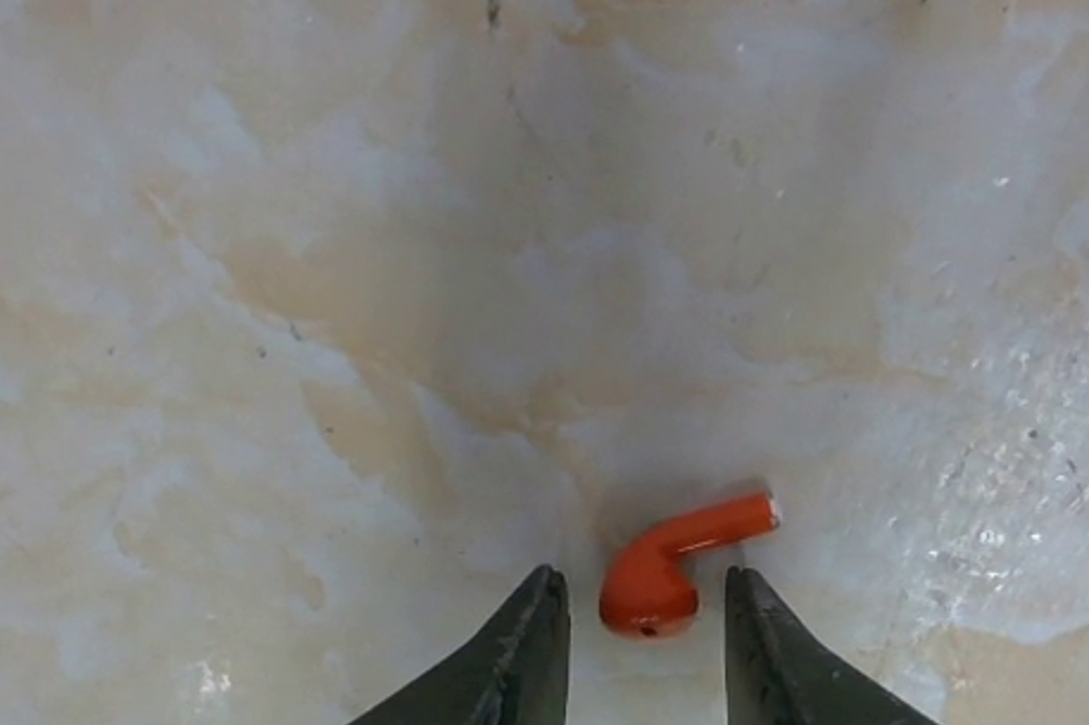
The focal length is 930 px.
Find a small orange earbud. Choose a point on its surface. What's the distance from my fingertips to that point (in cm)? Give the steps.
Where the fingertips would meet: pixel (648, 594), depth ≈ 14.9 cm
Small orange earbud: pixel (647, 602), depth ≈ 14.3 cm
Forward = object depth − fingertip depth = 14.3 − 14.9 = -0.6 cm
Right of the fingertips ≈ 0.0 cm
Down from the fingertips ≈ 0.1 cm
Straight-line distance = √(forward² + right² + down²) = √((-0.6)² + 0.0² + 0.1²) = 0.6 cm
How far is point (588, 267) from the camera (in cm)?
13.3
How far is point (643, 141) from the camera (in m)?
0.126
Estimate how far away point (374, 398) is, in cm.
14.2
